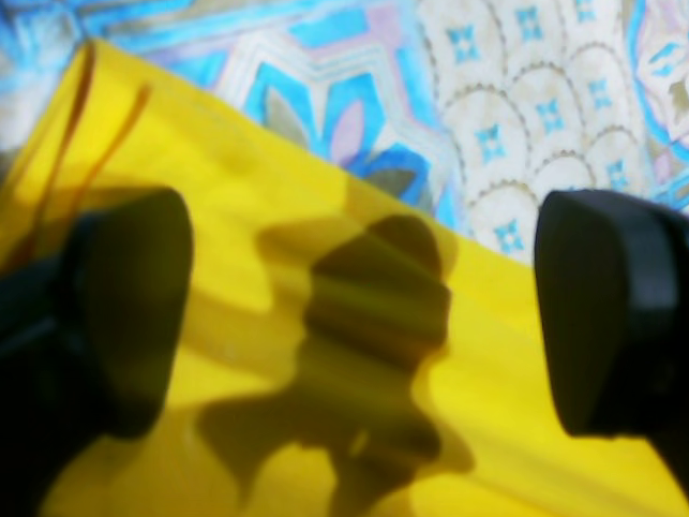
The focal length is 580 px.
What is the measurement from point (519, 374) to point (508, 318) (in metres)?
0.015

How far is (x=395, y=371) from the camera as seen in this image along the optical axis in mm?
126

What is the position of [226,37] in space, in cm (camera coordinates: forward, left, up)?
(12.5, 2.5, 4.7)

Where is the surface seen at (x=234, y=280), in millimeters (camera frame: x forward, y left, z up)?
(122, 23, -5)

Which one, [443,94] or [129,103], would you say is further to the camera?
[443,94]

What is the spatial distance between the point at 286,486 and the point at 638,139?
167 mm

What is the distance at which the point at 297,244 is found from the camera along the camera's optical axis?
0.124m

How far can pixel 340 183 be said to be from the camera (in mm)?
131

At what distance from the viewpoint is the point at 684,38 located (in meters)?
0.213

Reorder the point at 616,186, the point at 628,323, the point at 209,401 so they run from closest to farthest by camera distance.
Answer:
the point at 628,323
the point at 209,401
the point at 616,186

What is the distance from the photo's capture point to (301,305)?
0.387 ft

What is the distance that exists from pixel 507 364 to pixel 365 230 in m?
0.050

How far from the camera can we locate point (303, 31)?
134mm

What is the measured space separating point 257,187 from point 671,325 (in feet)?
0.272

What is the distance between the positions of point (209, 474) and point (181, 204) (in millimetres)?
50

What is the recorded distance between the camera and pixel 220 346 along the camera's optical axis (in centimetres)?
11.5

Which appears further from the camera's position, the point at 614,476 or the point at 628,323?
the point at 614,476

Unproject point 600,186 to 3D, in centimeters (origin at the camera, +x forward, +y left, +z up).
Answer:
(18.9, -8.6, 2.4)

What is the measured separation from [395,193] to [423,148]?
15mm

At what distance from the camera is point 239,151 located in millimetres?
121

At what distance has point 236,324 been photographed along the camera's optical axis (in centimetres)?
11.9

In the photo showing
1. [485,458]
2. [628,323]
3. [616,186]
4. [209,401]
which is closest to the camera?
[628,323]

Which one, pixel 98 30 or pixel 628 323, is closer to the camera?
pixel 628 323
